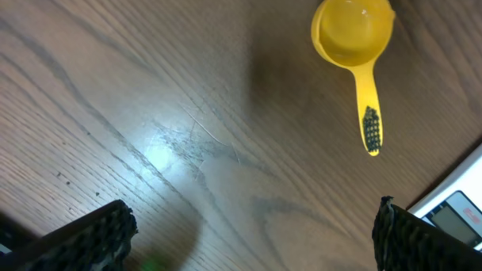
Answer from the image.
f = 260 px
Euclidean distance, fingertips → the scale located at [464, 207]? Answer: 26.2 centimetres.
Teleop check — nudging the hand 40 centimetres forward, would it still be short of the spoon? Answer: No.
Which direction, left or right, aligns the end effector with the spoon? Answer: Right.
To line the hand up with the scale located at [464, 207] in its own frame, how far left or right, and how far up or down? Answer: Right 20.6 centimetres; down 10.8 centimetres.
